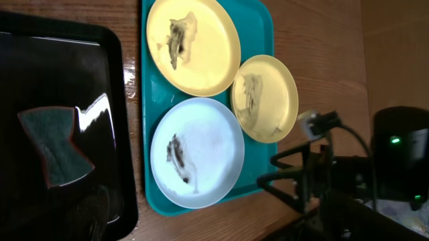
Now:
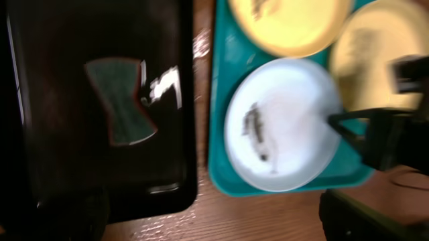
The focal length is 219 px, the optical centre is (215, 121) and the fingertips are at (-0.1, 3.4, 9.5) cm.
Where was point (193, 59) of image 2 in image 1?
[125, 101]
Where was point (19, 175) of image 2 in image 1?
out of view
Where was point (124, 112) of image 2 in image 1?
[62, 154]
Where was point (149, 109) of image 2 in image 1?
[84, 148]
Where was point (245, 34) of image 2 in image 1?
[167, 80]
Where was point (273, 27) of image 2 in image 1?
[187, 74]
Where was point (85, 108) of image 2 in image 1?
[18, 155]
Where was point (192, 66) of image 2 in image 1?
[125, 107]
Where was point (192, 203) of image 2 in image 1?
[132, 230]
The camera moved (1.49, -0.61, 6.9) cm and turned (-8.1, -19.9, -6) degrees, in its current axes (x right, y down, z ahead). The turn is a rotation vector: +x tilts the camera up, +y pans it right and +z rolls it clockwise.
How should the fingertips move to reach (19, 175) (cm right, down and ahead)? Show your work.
In image 1: out of view, so can't triangulate
Estimated depth ≈ 22.6 cm
Right of the camera ≈ -20.6 cm
Down from the camera ≈ 5.7 cm
Offset = (right, down, depth) - fingertips = (-20.6, 5.7, 22.6) - (-0.1, 3.4, 9.5) = (-20.5, 2.3, 13.1) cm
Between the fingers? no
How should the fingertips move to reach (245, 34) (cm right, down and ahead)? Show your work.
In image 1: (167, 80)
Lens distortion: small, but the shift is too small to rely on once the turn is undone
Estimated depth ≈ 28.5 cm
Right of the camera = (x - centre x) · depth / focal length = (245 - 215) · 28.5 / 219 = 3.9 cm
Down from the camera = (y - centre y) · depth / focal length = (34 - 121) · 28.5 / 219 = -11.3 cm
Offset = (right, down, depth) - fingertips = (3.9, -11.3, 28.5) - (-0.1, 3.4, 9.5) = (4.0, -14.7, 19.0) cm
Between the fingers? no
